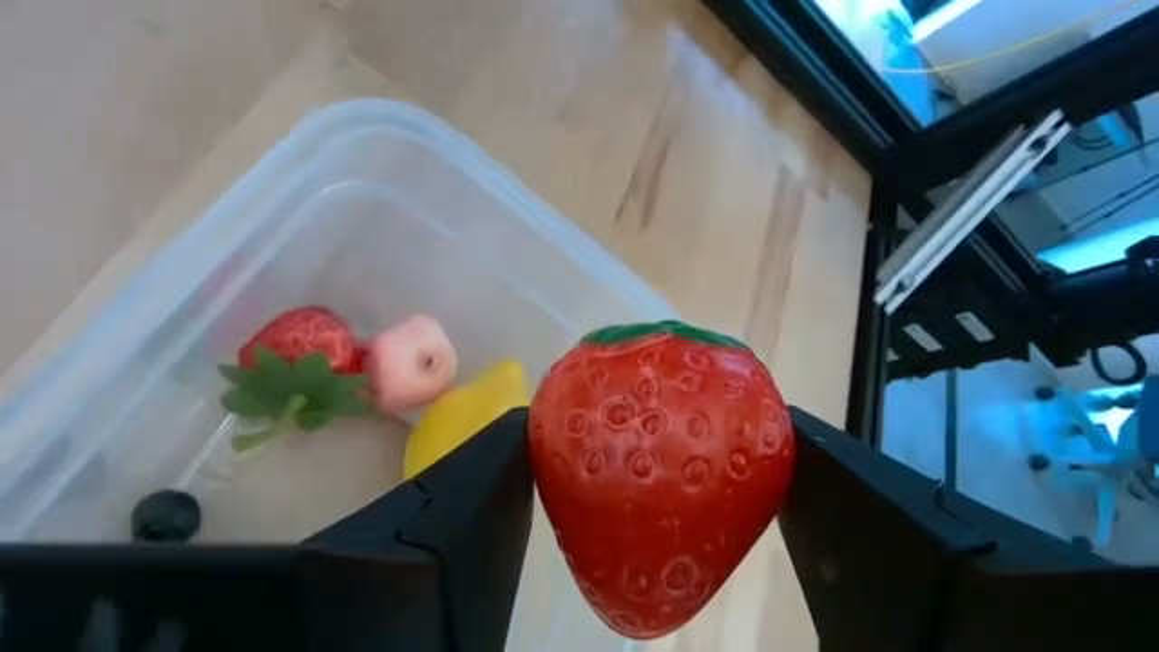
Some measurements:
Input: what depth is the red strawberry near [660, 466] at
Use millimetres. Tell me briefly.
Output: From the viewpoint of this photo, the red strawberry near [660, 466] is 79mm away.
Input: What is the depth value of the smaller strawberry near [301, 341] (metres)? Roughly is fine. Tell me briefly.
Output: The z-distance from the camera to the smaller strawberry near [301, 341] is 0.17m.
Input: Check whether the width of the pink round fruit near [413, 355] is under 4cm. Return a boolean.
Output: True
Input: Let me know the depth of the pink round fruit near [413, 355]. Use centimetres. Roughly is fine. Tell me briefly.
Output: Relative to the camera, the pink round fruit near [413, 355] sits at a depth of 18cm.
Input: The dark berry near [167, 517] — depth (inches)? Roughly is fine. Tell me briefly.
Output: The camera sees the dark berry near [167, 517] at a depth of 6in.
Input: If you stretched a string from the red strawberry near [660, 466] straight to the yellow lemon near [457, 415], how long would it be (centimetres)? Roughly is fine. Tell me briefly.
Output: Going straight from the red strawberry near [660, 466] to the yellow lemon near [457, 415] covers 11cm.
